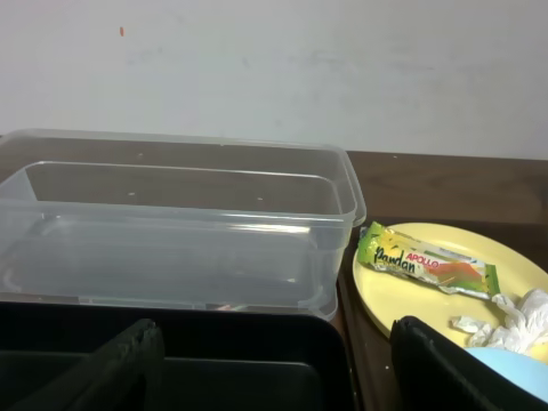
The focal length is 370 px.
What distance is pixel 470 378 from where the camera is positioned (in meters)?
0.06

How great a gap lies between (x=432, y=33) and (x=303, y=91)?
0.656 feet

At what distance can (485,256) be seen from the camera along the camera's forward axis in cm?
37.8

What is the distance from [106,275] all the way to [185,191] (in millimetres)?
123

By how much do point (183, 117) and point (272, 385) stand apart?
443 mm

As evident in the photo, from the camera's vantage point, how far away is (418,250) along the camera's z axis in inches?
14.41

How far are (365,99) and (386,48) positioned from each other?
7.8 cm

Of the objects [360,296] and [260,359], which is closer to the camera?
[260,359]

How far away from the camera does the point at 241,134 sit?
1.965ft

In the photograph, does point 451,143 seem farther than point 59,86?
Yes

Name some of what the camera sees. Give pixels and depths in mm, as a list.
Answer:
- wall (272, 69): 549 mm

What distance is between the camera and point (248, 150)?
0.36 meters

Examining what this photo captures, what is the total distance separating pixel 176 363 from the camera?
26.5 cm

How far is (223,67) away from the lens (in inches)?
21.55

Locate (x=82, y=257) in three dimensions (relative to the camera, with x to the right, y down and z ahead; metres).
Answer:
(-0.149, 0.040, 0.288)

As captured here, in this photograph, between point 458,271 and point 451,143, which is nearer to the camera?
point 458,271

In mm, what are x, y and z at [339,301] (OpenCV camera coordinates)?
(58, 85, 327)

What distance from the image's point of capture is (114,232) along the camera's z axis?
0.895 feet
